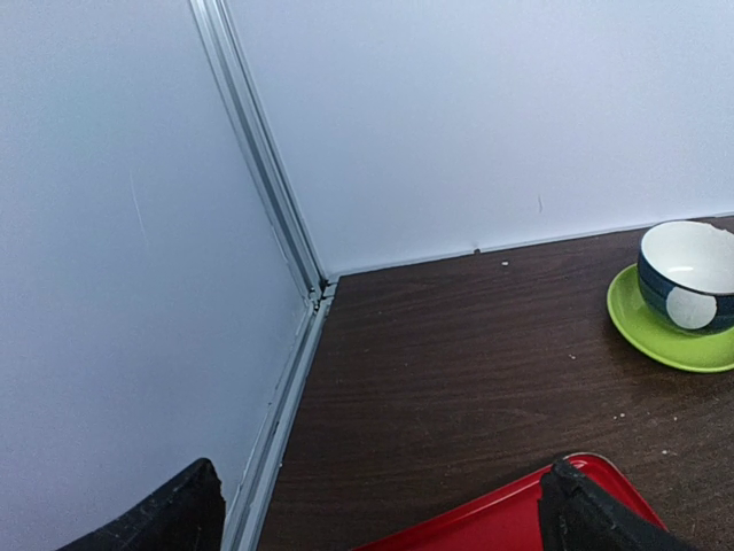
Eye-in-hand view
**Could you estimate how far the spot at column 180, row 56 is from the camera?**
I'd estimate 30.4 cm.

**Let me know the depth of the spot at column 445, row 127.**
I'd estimate 40.7 cm.

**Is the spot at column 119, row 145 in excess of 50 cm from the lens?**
no

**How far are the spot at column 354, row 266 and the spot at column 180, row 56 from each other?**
My estimate is 33.4 cm.

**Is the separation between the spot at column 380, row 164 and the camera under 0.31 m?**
no

